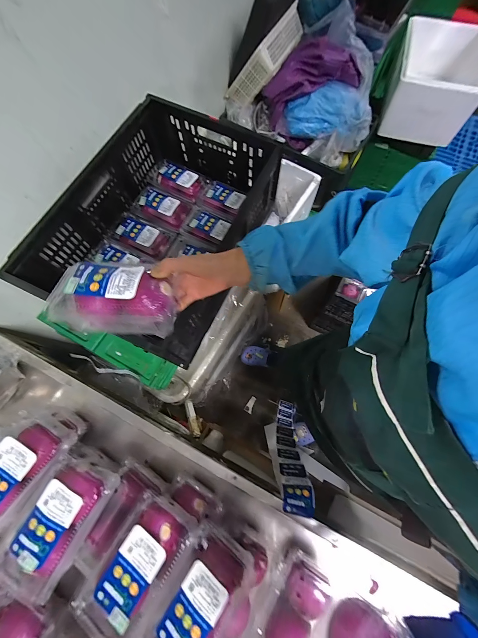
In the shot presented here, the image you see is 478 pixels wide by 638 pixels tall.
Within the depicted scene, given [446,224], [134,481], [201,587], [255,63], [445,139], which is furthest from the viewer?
[445,139]

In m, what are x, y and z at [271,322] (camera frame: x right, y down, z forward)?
(0.188, 0.019, 1.401)

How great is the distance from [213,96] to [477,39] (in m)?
0.959

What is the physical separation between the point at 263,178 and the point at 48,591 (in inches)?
34.29

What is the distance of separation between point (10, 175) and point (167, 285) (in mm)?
469

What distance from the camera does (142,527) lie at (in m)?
0.375

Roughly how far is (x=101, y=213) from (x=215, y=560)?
0.843 metres

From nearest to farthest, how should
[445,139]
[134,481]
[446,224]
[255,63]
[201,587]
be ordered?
[446,224], [201,587], [134,481], [255,63], [445,139]

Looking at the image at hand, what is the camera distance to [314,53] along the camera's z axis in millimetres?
899

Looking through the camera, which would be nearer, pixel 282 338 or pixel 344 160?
pixel 344 160

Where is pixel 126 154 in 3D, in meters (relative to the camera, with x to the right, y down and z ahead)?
(-0.295, -0.439, 0.691)

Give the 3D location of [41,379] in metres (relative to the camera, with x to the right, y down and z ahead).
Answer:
(-0.476, 0.149, 0.626)

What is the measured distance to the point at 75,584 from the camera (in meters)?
0.491

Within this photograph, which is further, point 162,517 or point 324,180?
point 324,180

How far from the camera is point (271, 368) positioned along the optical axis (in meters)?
1.271

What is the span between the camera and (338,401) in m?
0.394

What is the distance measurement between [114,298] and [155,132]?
644mm

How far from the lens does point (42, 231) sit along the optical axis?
1.886 ft

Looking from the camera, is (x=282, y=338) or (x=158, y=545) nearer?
(x=158, y=545)

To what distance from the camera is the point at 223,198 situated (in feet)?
2.411

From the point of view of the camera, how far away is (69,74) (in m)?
0.591

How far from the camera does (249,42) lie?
990 mm

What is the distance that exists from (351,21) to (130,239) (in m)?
1.039
